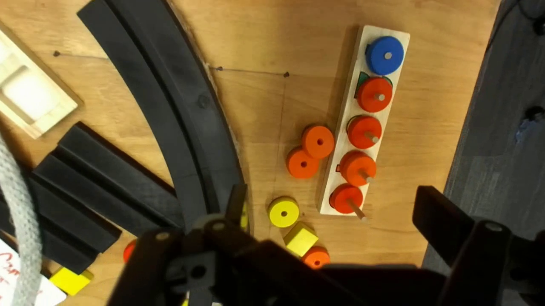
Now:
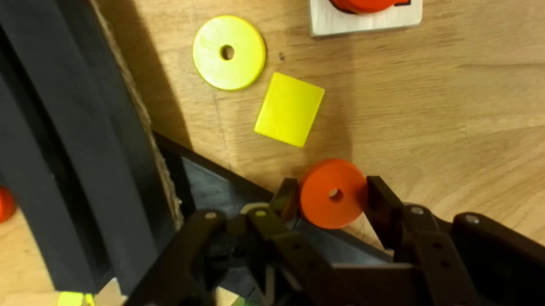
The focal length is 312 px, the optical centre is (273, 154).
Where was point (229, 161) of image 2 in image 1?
hidden
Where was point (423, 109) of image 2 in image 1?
[352, 241]
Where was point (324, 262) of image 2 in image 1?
on the gripper
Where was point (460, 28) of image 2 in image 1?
[373, 214]
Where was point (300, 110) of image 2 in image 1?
[307, 241]
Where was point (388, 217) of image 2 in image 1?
on the gripper
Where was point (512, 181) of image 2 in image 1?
hidden
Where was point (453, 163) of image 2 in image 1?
[359, 262]
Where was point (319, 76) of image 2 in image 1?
[315, 223]
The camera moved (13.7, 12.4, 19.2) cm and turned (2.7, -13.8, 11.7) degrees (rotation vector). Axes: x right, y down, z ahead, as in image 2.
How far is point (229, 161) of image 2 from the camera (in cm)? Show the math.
Same point in image 1: hidden, so can't triangulate
Depth ≈ 18.2 cm
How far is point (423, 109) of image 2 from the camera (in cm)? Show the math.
Same point in image 1: (352, 241)
Lens distortion: small
With the camera's turn undone = (352, 241) rotated by (-2.7, 13.8, -11.7) degrees = (461, 239)
Disparity in y = 239 - 109 = 130 px
Pixels from centre = 239 - 154 = 85 px
Depth = (focal length * move down - pixels from centre * move ahead) / disparity = (312 * 12.4 - 85 * 19.2) / 130 = (3868.8 - 1632) / 130 = 2236.8 / 130 = 17.2 cm
